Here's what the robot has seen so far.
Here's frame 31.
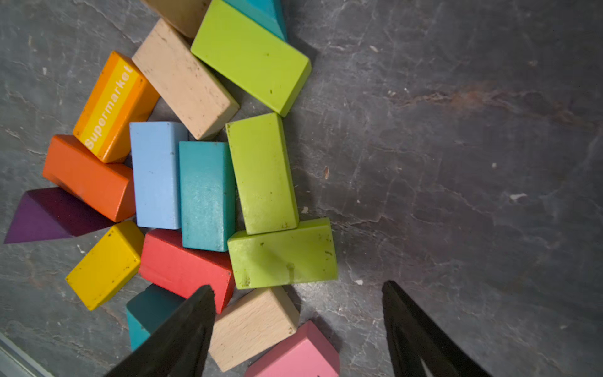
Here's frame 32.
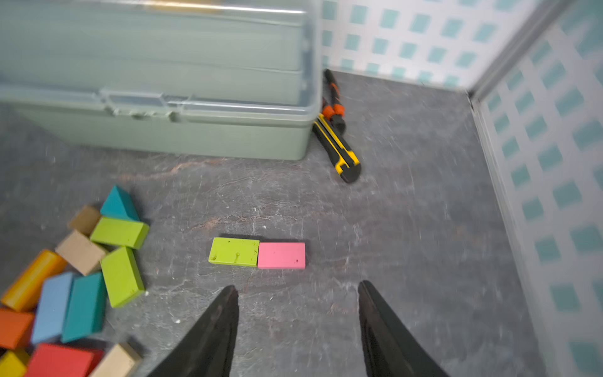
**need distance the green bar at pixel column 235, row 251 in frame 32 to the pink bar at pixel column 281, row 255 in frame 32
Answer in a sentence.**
distance from the green bar at pixel column 235, row 251 in frame 32 to the pink bar at pixel column 281, row 255 in frame 32 is roughly 6.2 centimetres

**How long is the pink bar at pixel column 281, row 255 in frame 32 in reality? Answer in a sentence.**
In the real world, the longest dimension of the pink bar at pixel column 281, row 255 in frame 32 is about 6.1 centimetres.

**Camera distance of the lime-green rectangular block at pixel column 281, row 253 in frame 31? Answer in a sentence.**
The camera depth at the lime-green rectangular block at pixel column 281, row 253 in frame 31 is 12.0 centimetres.

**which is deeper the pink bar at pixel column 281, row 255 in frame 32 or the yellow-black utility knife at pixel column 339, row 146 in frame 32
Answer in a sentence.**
Given the pink bar at pixel column 281, row 255 in frame 32 and the yellow-black utility knife at pixel column 339, row 146 in frame 32, the farther one from the lens is the yellow-black utility knife.

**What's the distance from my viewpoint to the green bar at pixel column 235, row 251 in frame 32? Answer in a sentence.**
Seen from the camera, the green bar at pixel column 235, row 251 in frame 32 lies at a depth of 27.3 centimetres.

